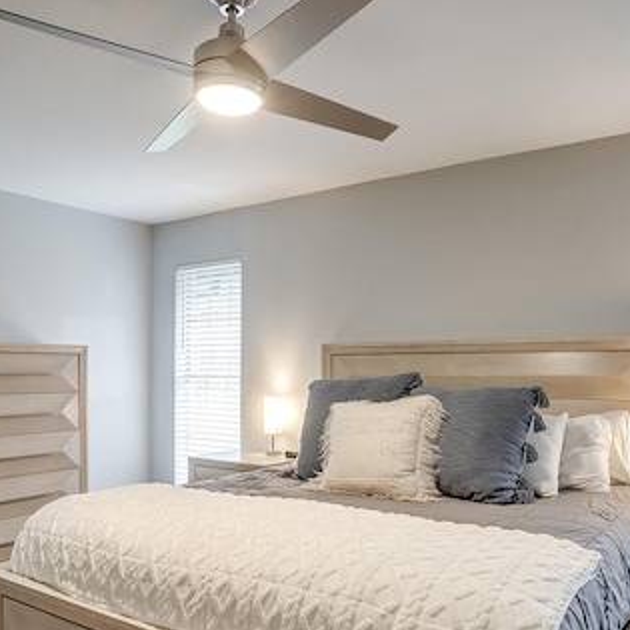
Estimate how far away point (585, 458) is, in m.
2.798
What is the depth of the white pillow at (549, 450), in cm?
269.9
